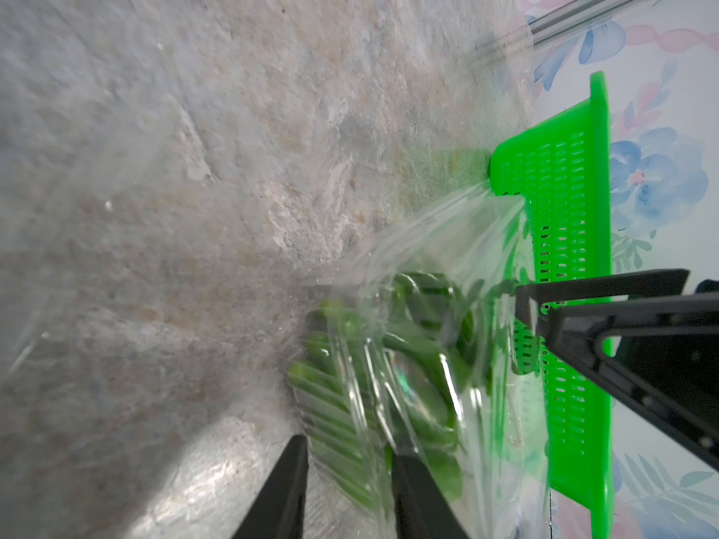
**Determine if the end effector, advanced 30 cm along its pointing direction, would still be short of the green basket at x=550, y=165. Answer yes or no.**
No

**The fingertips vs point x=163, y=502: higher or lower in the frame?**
Higher

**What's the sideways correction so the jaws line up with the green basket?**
Right by 17.5 cm

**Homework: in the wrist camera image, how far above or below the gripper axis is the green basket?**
Up by 4.9 cm

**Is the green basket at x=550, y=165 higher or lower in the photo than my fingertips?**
Higher

